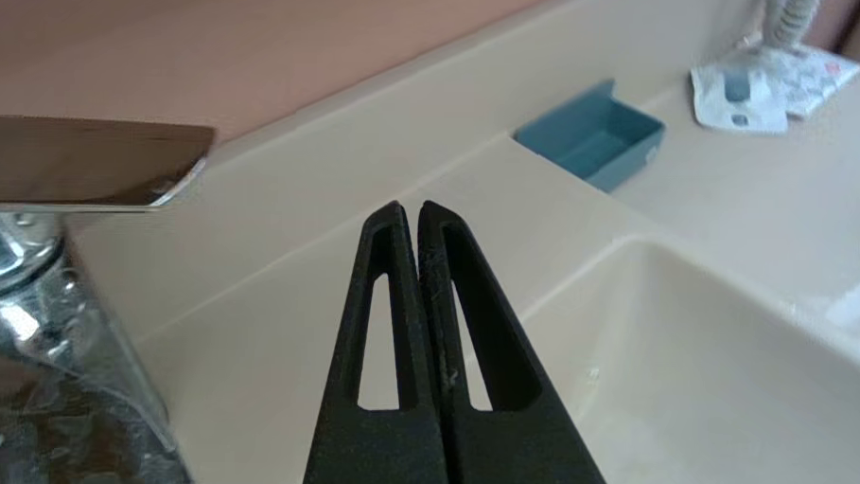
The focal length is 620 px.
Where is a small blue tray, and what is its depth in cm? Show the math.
Position in the image: (598, 137)
Edges: (559, 106), (635, 171)
Apparent size = √((635 − 559)² + (171 − 106)²) = 100 px
Actual size ≈ 7.4 cm
Distance from the camera = focal length × actual size / apparent size = 620 × 7.4 / 100 = 45.9 cm
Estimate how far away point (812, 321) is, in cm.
30.6
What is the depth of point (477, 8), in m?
0.38
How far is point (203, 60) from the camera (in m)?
0.30
